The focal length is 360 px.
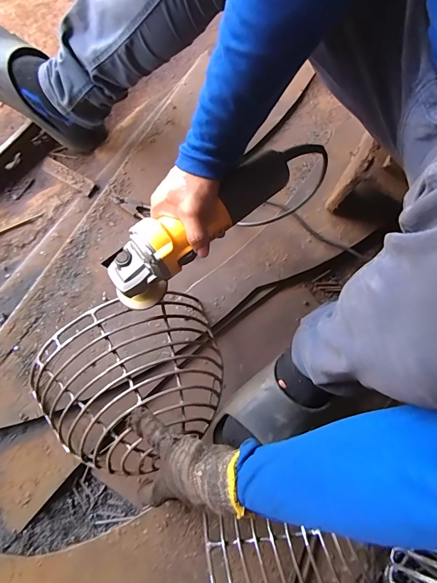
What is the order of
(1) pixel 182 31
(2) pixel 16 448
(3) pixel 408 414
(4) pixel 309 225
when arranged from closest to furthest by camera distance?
(3) pixel 408 414
(1) pixel 182 31
(2) pixel 16 448
(4) pixel 309 225

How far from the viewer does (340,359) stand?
31.8 cm

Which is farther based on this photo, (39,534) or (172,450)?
(39,534)

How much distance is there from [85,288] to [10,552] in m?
0.377

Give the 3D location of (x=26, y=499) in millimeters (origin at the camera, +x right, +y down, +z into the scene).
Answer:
(-272, 295, 508)

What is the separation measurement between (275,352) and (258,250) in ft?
0.582

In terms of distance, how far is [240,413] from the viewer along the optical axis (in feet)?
1.619

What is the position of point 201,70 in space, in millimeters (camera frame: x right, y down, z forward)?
(-33, -416, 674)

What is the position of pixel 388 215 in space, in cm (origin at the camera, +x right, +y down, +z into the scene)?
(32.2, -14.4, 67.6)

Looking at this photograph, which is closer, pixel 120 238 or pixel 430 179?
pixel 430 179

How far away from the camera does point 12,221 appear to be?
2.027 ft

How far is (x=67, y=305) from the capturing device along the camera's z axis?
0.569m

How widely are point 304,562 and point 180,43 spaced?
0.762m

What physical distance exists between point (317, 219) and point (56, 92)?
471 mm

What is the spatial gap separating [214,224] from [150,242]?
0.267 ft

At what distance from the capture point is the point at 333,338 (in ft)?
1.091

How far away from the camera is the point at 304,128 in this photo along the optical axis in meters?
0.691

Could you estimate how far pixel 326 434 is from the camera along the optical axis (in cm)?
32.1

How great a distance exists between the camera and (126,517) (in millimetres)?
521

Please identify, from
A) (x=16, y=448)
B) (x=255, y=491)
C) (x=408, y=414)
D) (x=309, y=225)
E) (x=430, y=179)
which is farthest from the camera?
(x=309, y=225)

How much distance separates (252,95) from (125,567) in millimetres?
616

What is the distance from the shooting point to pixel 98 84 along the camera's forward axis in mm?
535

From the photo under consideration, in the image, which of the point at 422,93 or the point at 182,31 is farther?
the point at 182,31
